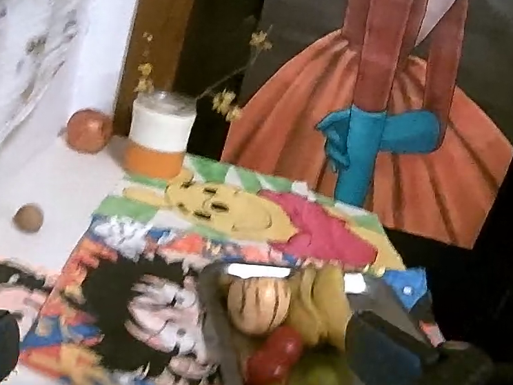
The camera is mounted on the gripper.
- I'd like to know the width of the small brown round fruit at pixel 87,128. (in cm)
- 6.5cm.
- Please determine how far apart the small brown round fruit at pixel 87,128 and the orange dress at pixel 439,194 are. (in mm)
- 714mm.
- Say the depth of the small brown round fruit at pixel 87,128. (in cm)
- 68.5cm.
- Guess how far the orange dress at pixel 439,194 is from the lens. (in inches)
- 37.6in.
